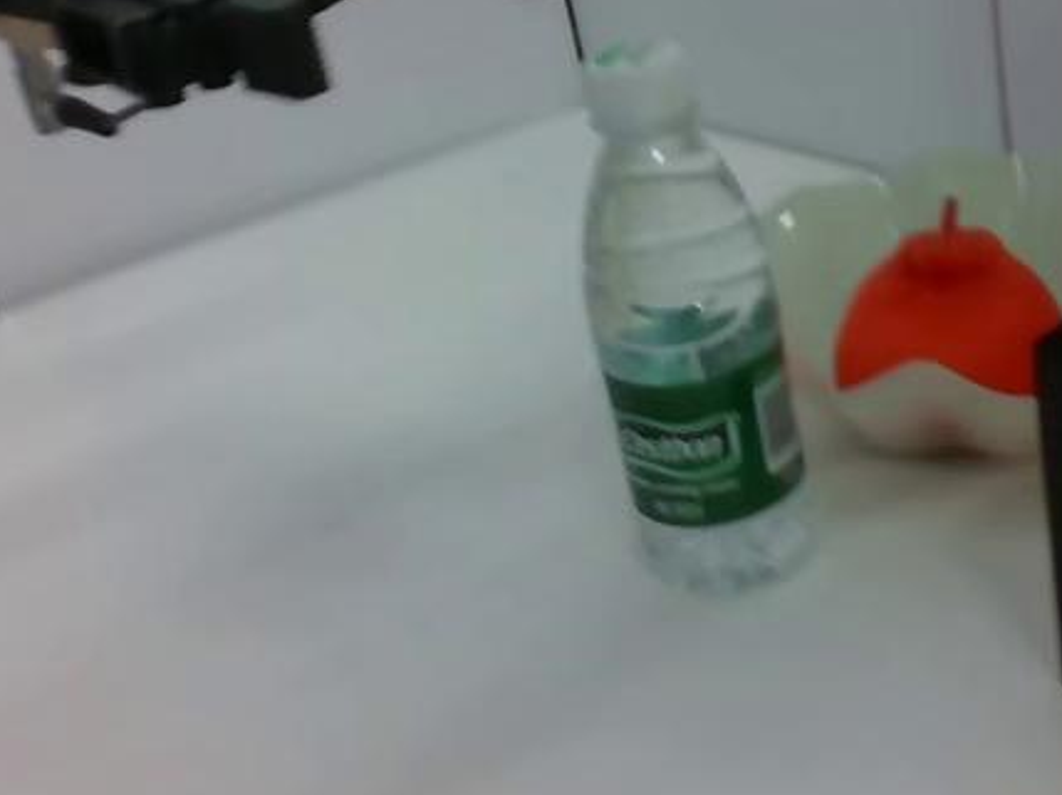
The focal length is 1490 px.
What length does the bottle @ [682, 303] have? No need to be exact. Reply in plain English. 178 mm, roughly.
Width of the bottle @ [682, 303] please. No need to be exact. Reply in plain English. 56 mm
distance camera the bottle @ [682, 303]
No need to be exact. Reply in plain English. It's 450 mm away.
